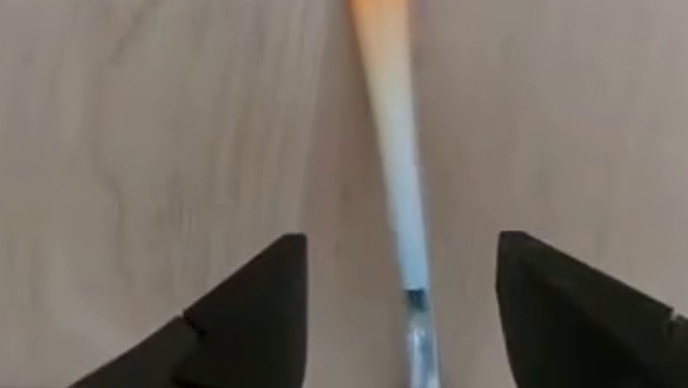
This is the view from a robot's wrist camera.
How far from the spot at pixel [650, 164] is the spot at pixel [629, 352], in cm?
9 cm
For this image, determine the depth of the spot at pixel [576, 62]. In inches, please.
5 in
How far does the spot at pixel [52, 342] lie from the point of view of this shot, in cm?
13 cm
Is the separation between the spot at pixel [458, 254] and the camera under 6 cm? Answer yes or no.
No
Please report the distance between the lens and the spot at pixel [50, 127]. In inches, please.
5 in
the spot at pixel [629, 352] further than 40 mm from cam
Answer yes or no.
Yes
